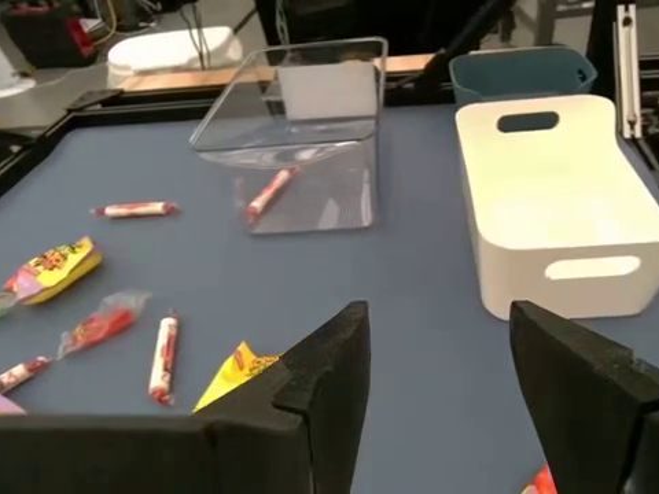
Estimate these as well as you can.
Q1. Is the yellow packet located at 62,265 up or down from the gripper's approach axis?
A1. Down

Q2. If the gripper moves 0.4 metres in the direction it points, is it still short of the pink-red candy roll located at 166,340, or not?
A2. Nope

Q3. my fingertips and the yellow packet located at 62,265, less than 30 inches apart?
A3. Yep

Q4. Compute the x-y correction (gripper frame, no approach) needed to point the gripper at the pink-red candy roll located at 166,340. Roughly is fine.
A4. Left: 18 centimetres, then down: 12 centimetres

